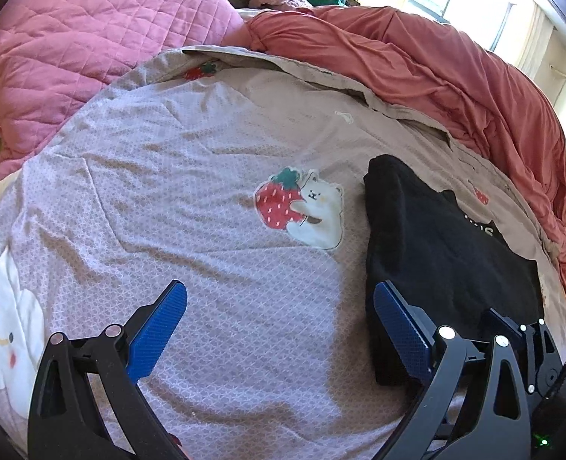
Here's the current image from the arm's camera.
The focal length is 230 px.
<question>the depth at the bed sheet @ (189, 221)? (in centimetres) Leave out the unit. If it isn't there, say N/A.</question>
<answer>16.8</answer>
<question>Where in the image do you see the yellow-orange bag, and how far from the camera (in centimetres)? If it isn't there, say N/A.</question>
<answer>N/A</answer>
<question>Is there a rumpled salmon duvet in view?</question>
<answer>Yes.</answer>
